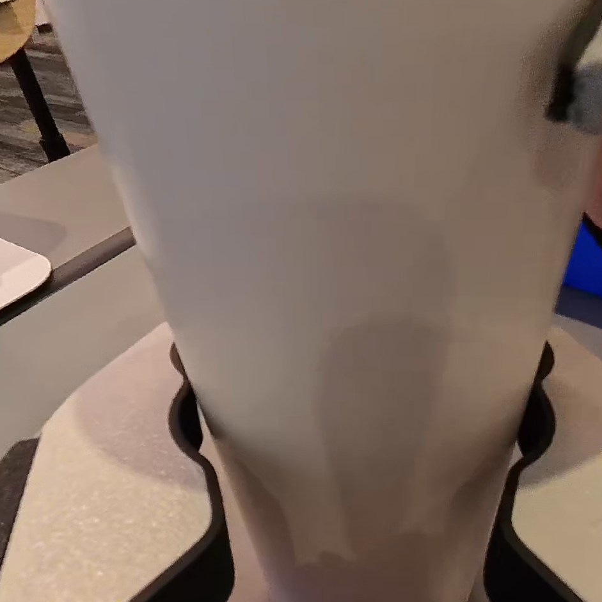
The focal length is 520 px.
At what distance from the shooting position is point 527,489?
73 mm

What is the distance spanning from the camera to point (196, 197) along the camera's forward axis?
0.063 m

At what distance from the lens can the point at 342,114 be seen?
5.2 cm

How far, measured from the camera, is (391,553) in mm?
98

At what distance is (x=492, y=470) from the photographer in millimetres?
97

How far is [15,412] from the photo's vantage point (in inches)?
10.42

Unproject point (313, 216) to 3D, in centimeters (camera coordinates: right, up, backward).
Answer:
(0.2, 0.9, -5.8)

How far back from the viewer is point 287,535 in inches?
4.06

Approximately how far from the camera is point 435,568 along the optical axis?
0.106 meters

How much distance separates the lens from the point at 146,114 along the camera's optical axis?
2.38 inches
